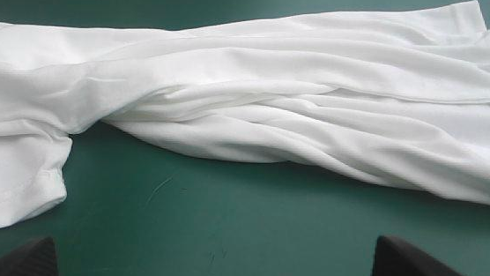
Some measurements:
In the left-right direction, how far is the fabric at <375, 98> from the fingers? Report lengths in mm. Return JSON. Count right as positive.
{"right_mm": 122}
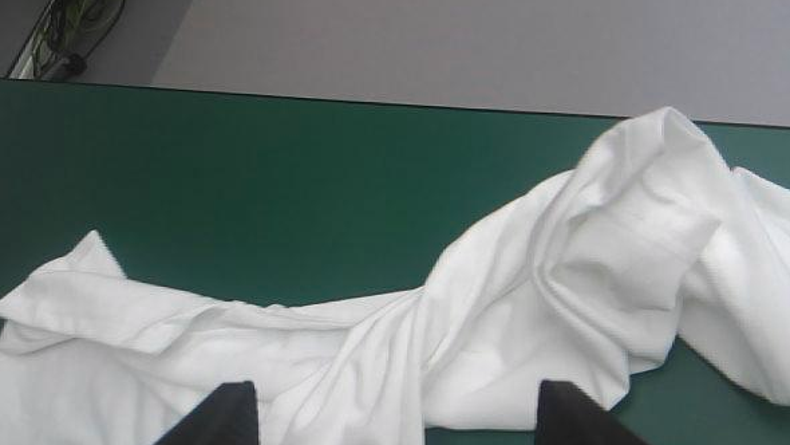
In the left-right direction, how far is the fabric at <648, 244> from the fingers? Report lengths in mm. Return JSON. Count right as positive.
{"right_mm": 123}
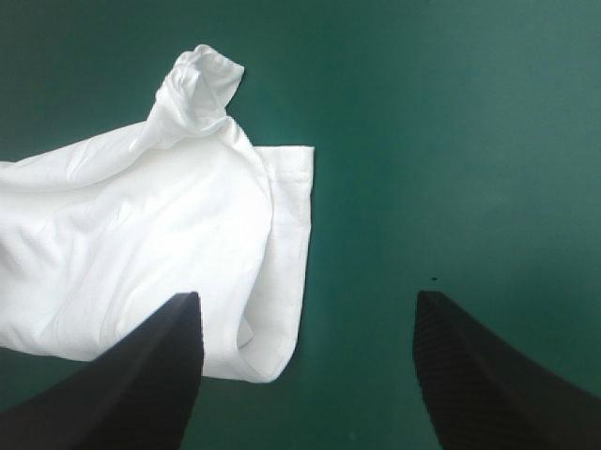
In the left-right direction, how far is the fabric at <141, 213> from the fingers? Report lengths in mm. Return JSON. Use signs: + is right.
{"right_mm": -111}
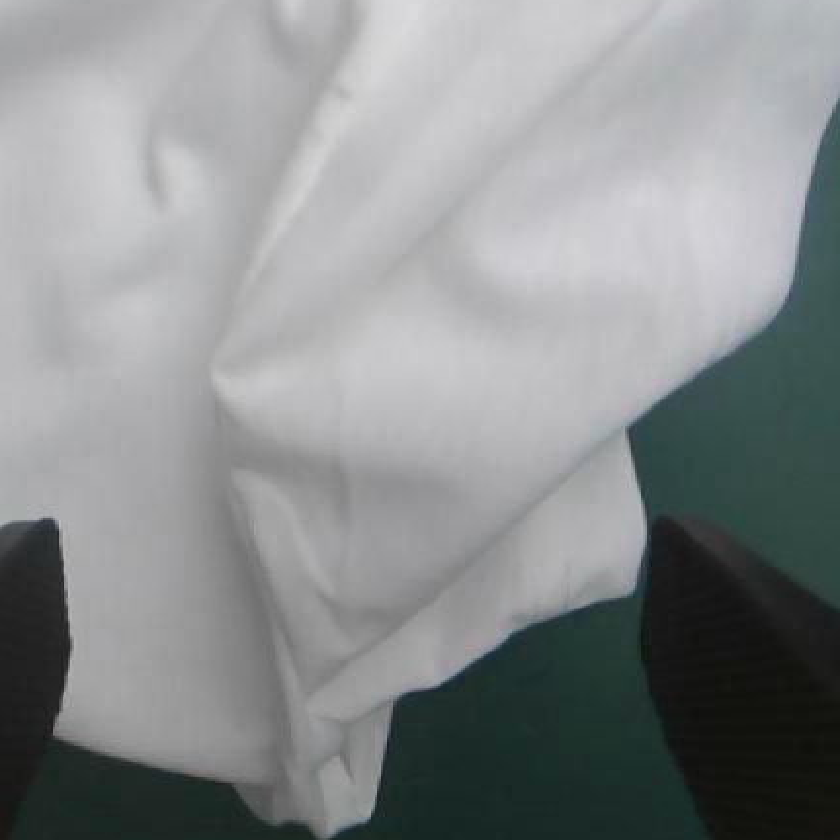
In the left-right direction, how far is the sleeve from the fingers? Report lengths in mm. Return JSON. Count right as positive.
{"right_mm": 32}
